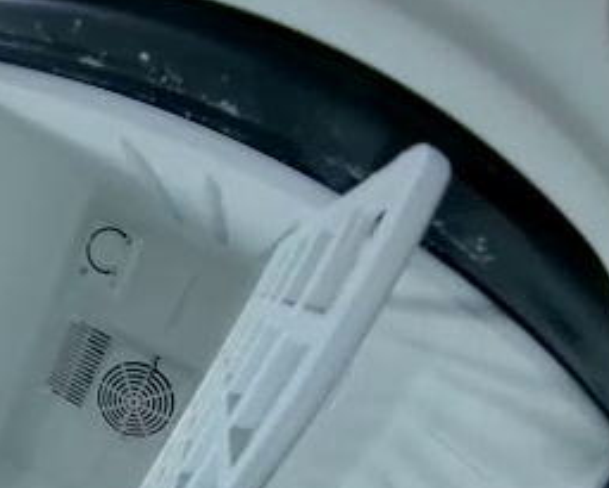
From the round fan grille at (139,403), how far is the surface at (13,403)? In centimetres, please. A rough figure will do. Answer: about 15 centimeters
From the surface at (158,289), how far is the surface at (136,58)? In centimetres, please. A rough figure will do. Answer: about 26 centimeters
From the surface at (124,427), how far is the surface at (262,208)? In centimetres, please. A rough figure will do. Answer: about 27 centimeters
